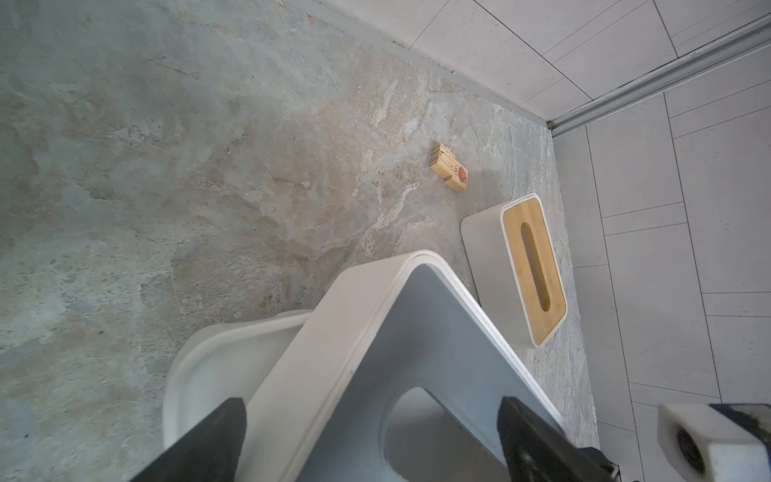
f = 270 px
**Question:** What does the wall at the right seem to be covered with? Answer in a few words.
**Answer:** Pale grey tiles or panels

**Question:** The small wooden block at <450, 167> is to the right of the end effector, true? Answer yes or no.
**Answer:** Yes

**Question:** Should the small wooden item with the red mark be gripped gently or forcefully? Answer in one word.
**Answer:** Gently

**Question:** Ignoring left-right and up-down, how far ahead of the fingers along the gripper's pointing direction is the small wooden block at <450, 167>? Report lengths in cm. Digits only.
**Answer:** 29.8

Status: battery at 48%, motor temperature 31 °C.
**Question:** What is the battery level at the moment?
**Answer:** The battery is at 48%.

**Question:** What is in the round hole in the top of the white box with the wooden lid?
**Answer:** The opening in that lid isn't round; it's a long, narrow slot.

